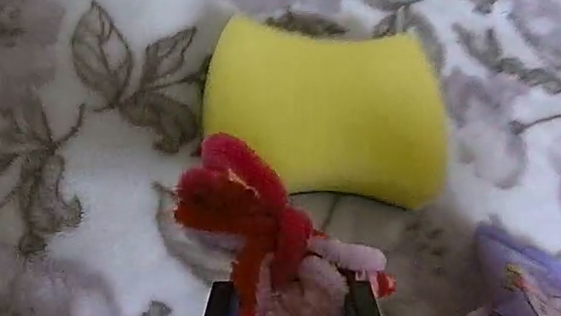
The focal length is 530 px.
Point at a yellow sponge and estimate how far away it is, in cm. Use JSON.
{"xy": [337, 113], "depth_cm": 19.6}
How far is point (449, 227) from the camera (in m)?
0.229
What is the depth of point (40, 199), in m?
0.188
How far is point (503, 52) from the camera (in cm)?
27.3
